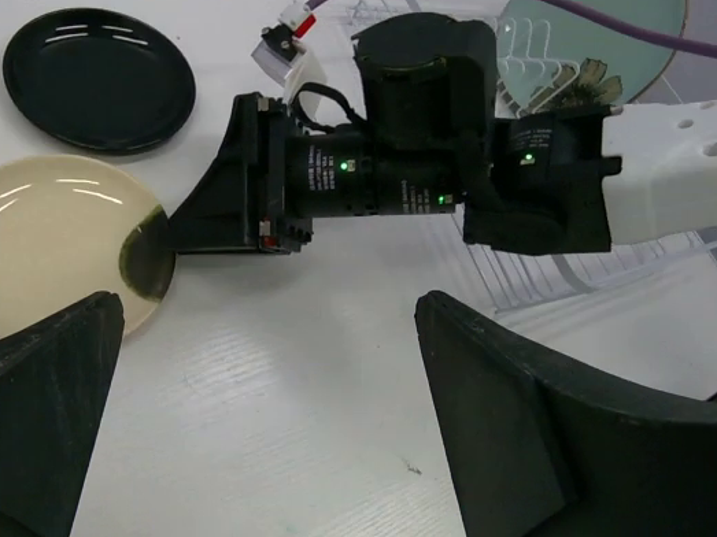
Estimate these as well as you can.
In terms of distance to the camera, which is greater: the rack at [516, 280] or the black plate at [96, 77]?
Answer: the rack
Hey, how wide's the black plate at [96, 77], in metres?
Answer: 0.148 m
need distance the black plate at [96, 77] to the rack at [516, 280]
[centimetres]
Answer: 42.5 cm
